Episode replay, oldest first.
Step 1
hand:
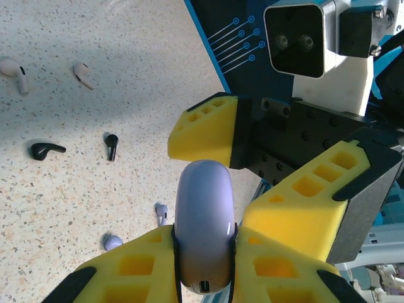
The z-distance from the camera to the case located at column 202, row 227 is 7.5 centimeters.
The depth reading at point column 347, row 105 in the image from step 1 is 15.3 centimeters.
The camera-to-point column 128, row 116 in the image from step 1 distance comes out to 33.9 centimeters.
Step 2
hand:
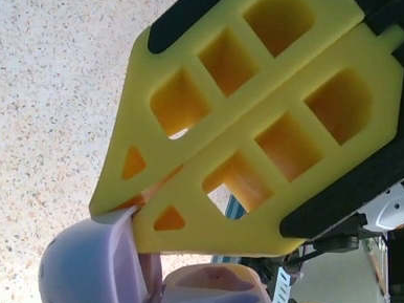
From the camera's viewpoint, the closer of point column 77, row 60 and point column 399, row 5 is point column 399, row 5.
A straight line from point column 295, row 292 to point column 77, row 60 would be 44.3 centimeters long.
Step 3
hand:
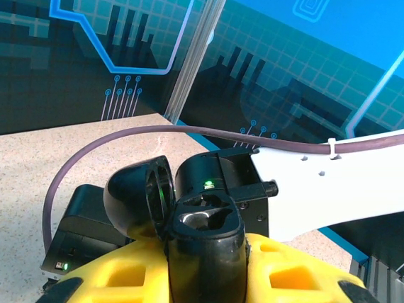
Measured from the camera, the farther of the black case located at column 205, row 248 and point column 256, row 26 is point column 256, row 26.
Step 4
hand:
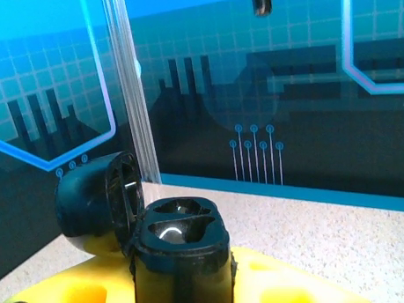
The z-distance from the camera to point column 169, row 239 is 7.3 centimeters.
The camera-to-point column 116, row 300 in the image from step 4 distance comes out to 6.2 centimeters.
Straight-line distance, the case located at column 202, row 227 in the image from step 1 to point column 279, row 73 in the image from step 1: 68.2 centimeters.
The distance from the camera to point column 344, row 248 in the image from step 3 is 71.4 centimeters.
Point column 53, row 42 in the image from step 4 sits 68.0 centimeters from the camera.
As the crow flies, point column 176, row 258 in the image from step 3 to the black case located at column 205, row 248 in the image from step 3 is 0.9 centimeters.
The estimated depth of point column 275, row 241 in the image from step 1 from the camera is 7.6 centimeters.
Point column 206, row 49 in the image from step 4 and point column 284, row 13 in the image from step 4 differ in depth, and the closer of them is point column 284, row 13 in the image from step 4.
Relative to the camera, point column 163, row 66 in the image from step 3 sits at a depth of 82.2 centimeters.
